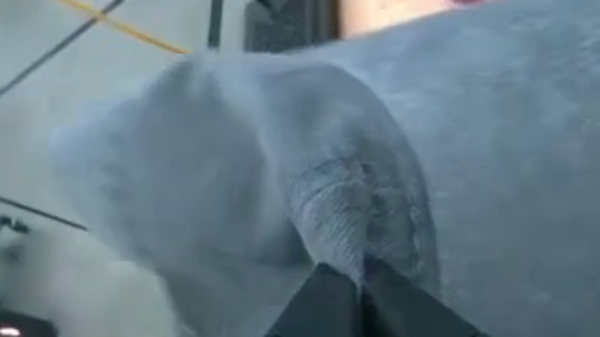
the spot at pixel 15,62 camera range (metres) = 3.7
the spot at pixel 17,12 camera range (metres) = 4.2
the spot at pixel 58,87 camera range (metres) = 3.1
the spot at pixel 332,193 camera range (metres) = 0.1
